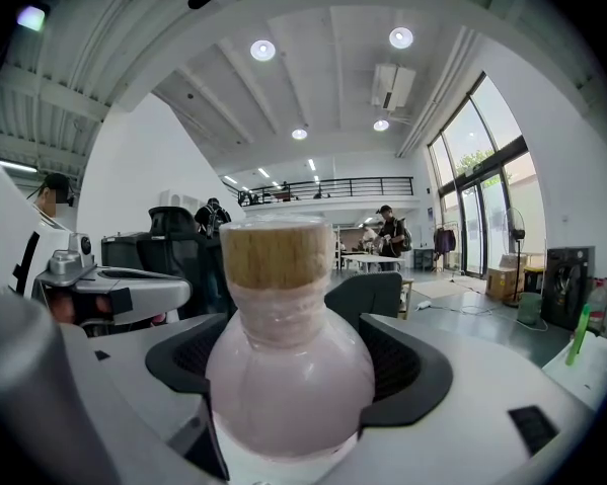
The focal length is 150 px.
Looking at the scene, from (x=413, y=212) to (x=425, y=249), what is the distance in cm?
134.2

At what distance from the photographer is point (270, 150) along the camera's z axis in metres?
4.654

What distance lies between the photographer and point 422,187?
155.87 inches

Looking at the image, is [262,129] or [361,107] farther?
[262,129]

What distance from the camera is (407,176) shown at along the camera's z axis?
14.456 feet

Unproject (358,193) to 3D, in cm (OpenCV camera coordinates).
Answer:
(181.6, -159.9, 477.4)

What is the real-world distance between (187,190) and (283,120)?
3.723m

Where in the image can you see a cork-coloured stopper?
(278, 258)

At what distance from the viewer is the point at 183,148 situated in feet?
6.691

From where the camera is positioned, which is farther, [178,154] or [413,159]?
[413,159]

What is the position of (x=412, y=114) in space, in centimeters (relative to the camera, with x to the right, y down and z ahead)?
(320.0, -363.7, 307.0)

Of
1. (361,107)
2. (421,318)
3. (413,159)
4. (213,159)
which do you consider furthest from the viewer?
(213,159)

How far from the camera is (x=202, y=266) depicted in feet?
2.175

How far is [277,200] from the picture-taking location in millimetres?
5201

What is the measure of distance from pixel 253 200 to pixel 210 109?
327.5 centimetres

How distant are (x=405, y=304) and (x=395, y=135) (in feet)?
18.824

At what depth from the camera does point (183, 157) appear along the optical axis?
6.753 ft

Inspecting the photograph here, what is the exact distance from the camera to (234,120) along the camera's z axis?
3.532m
